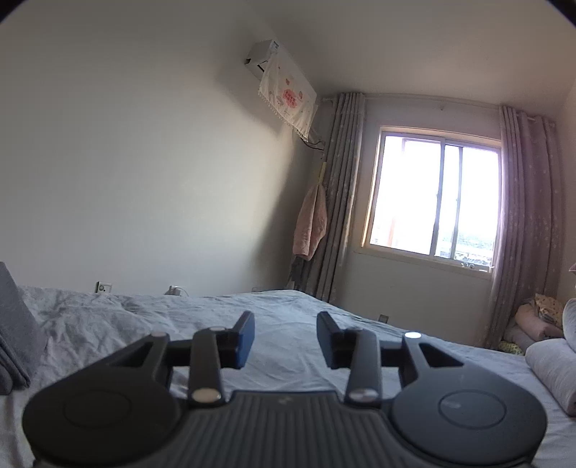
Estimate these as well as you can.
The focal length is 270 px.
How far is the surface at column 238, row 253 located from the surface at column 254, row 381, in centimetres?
Around 166.1 centimetres, point to point.

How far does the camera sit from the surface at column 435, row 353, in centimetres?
About 7.9 centimetres.

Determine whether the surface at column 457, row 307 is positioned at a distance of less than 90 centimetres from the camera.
no

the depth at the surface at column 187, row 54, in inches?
Roughly 50.3 inches.

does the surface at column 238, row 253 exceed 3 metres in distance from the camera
no

